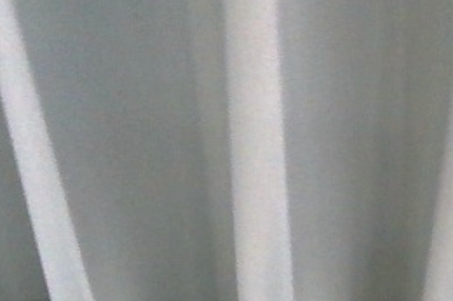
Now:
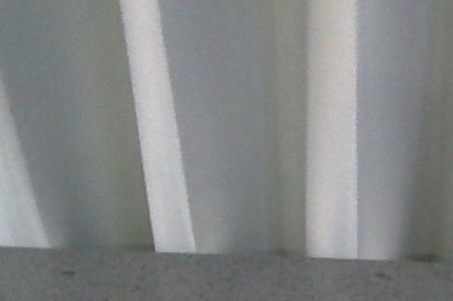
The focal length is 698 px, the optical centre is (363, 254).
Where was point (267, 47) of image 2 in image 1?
[179, 77]
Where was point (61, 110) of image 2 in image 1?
out of view
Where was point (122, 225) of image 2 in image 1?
[18, 283]
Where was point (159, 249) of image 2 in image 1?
out of view
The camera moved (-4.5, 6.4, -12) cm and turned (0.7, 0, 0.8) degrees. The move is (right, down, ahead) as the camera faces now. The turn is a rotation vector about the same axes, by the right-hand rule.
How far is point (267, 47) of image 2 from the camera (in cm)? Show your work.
Same point in image 1: (179, 77)
Lens distortion: small
With the camera's turn undone = (179, 77) rotated by (-0.7, 0, -0.8) degrees = (177, 89)
Shift in x = 177 - 267 = -90 px
Pixels from centre = 177 - 363 = -186 px
Depth = (focal length * move right - pixels from centre * move ahead) / shift = (698 * (-4.5) - (-186) * (-12)) / (-90) = (-3141 - 2232) / (-90) = -5373 / (-90) = 59.7 cm
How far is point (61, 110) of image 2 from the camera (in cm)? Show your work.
Same point in image 1: out of view, so can't triangulate
Estimated depth: about 61.1 cm
